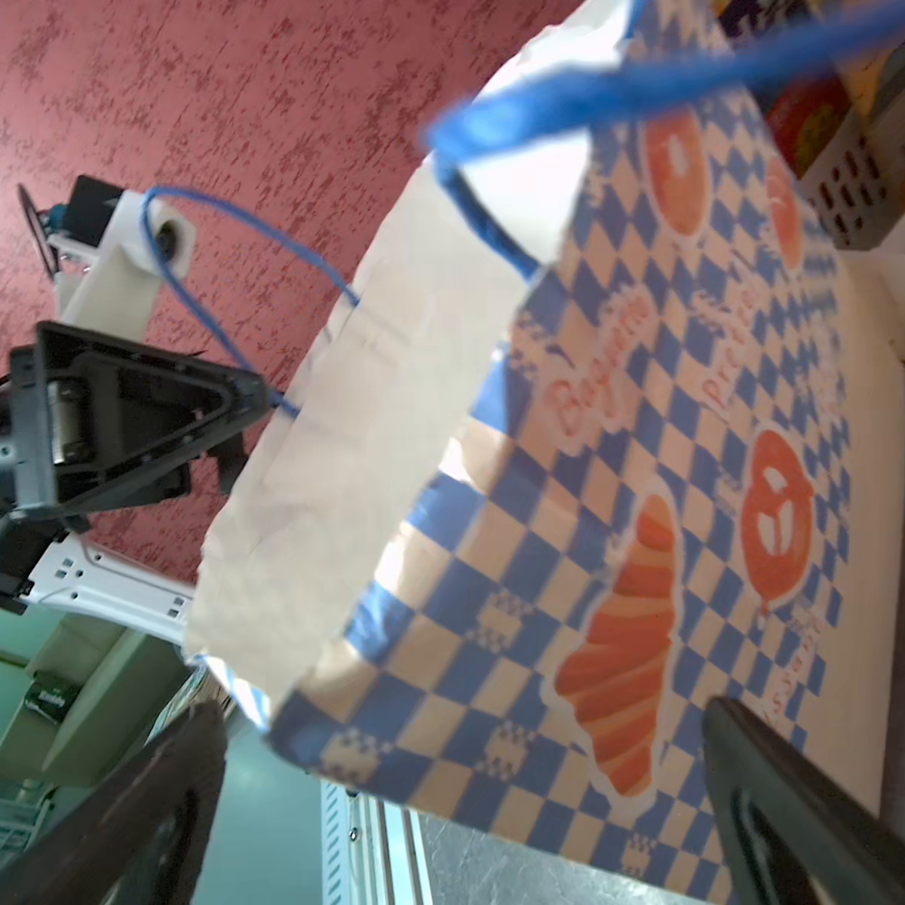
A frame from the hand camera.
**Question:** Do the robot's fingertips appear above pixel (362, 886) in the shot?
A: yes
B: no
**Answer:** A

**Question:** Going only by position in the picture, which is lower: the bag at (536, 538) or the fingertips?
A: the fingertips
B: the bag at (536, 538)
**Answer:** A

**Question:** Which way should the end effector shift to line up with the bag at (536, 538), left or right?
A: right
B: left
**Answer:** A

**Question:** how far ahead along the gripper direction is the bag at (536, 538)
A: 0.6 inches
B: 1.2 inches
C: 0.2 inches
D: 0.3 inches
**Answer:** B

